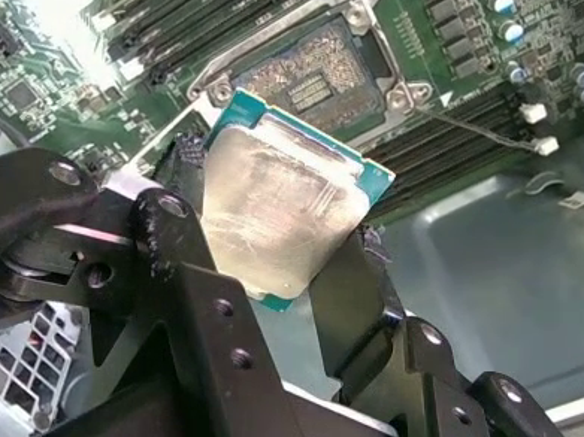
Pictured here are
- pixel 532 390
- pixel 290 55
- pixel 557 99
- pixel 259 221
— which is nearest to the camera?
pixel 259 221

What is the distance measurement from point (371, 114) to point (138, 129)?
0.380 ft

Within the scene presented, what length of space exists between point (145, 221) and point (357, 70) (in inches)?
7.93

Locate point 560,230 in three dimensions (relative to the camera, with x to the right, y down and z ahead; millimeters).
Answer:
(122, 6, 282)

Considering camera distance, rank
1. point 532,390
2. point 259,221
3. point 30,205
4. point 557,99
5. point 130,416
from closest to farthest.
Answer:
point 130,416, point 30,205, point 259,221, point 532,390, point 557,99

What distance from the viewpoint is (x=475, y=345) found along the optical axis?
25.3 centimetres

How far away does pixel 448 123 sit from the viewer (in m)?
0.305

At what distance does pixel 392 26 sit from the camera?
10.99 inches

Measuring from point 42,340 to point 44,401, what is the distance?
0.128ft

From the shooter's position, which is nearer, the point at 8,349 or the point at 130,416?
the point at 130,416

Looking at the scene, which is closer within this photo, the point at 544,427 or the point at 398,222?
the point at 544,427

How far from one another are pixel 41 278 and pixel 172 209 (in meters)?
0.027

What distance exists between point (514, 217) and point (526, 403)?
0.204 metres

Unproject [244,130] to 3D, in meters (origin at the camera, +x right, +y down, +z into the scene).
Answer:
(-0.011, -0.020, 0.136)

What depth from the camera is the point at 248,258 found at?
0.155 m

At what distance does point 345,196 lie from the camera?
14.7cm

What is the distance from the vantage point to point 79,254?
0.101m

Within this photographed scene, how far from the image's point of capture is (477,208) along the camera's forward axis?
32.2 centimetres

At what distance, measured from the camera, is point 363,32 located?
0.907 feet

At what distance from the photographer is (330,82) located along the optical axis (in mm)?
288

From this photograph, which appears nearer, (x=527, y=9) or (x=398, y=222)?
(x=527, y=9)

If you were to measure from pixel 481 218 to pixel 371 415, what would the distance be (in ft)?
0.734

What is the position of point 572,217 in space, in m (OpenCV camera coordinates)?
(0.128, 0.000, 0.284)
